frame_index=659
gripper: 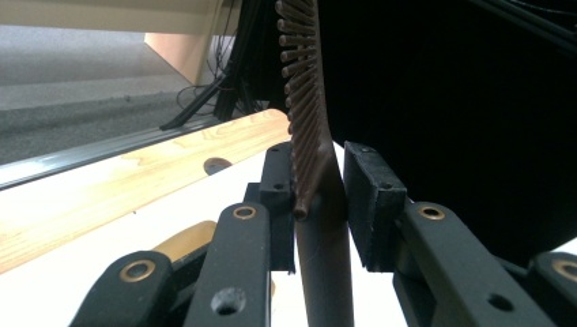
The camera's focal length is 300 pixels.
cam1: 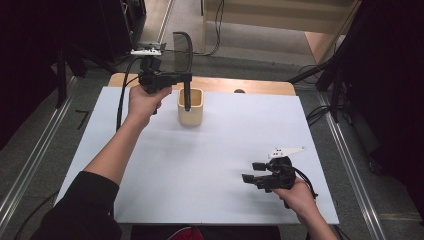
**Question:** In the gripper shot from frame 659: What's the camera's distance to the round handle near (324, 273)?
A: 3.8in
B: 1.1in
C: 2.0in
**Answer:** A: 3.8in

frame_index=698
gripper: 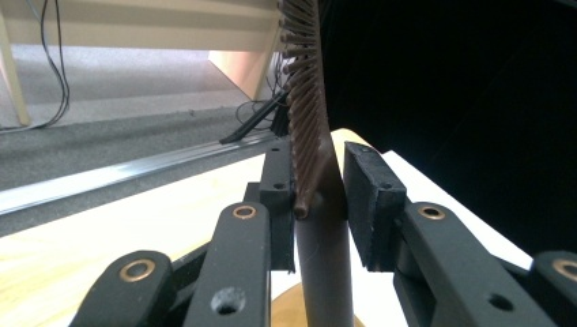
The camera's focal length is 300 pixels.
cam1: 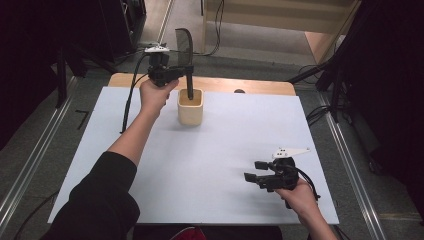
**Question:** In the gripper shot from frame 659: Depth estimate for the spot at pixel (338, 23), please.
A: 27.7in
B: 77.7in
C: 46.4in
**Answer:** C: 46.4in

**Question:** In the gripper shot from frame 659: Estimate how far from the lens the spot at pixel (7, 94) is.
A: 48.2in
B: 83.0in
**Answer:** A: 48.2in

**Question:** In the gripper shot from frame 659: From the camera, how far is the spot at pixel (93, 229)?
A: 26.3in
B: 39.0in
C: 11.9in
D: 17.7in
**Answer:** C: 11.9in

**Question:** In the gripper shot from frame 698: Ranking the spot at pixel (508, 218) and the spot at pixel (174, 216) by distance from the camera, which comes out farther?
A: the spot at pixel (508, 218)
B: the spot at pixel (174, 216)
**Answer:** A: the spot at pixel (508, 218)

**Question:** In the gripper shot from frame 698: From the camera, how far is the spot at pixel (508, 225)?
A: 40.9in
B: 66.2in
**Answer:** A: 40.9in

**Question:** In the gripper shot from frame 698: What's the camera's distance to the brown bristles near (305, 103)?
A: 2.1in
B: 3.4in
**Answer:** B: 3.4in

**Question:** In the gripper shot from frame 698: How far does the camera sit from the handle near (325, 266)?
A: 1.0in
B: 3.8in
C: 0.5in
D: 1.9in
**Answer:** B: 3.8in

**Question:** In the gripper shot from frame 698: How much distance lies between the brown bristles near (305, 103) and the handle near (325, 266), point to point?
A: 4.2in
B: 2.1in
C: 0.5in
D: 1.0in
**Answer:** B: 2.1in

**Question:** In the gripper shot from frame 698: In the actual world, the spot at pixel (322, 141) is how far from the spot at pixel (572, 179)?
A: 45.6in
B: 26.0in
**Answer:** A: 45.6in

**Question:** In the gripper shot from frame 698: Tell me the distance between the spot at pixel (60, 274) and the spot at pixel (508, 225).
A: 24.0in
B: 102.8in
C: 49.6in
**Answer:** C: 49.6in

